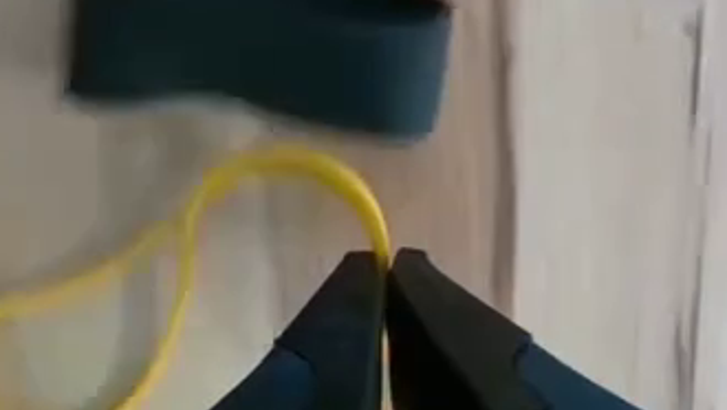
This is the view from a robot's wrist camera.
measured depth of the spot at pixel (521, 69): 4.6 inches.
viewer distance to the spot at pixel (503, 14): 4.5 inches.
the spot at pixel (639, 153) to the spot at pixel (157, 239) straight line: 3.3 inches.
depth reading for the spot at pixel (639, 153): 5.0 inches.
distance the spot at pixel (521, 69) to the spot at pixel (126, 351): 3.3 inches.
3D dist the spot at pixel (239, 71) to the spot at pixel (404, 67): 0.9 inches.
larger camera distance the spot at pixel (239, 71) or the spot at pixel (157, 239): The spot at pixel (157, 239).
